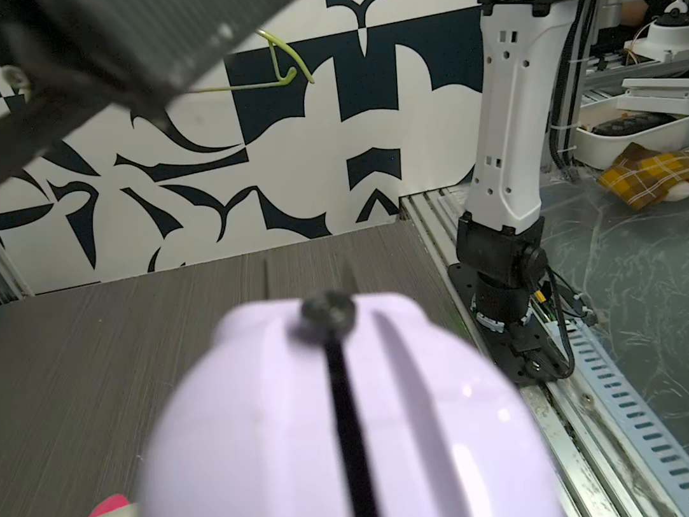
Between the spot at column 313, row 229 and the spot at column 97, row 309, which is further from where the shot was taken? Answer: the spot at column 313, row 229
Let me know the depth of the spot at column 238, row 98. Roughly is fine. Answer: 669 millimetres
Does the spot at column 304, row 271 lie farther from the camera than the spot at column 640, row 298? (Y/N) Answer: Y
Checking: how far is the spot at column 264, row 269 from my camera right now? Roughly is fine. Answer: 700 millimetres
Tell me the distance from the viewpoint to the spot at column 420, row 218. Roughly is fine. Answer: 760 millimetres
